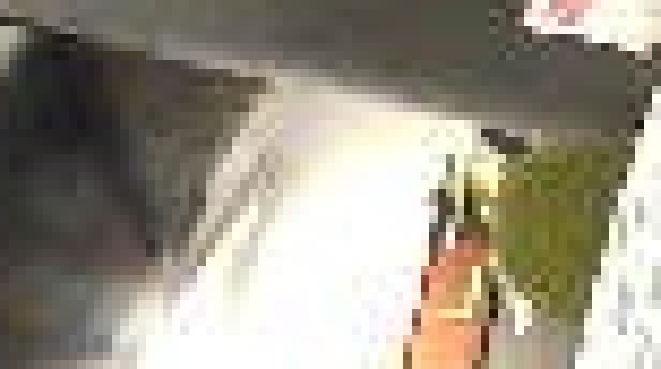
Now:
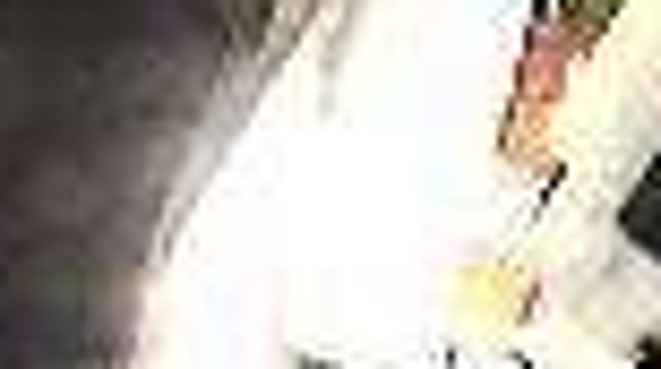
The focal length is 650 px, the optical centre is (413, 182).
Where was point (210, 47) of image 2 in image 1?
[140, 251]
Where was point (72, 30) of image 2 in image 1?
[25, 220]
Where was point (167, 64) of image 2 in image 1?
[101, 263]
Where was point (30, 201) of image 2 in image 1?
out of view
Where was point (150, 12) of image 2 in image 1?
[92, 213]
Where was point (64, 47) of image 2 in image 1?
[16, 236]
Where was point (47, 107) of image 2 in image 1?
out of view
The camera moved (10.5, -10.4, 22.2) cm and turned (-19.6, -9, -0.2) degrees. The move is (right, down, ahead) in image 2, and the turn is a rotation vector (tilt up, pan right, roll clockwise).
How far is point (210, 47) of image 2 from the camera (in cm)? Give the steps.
Match in image 1: (140, 251)
Lens distortion: too large to triangulate
Estimated depth ≈ 294.5 cm
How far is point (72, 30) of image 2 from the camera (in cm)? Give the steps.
Match in image 1: (25, 220)
Lens distortion: too large to triangulate
Estimated depth ≈ 202.9 cm
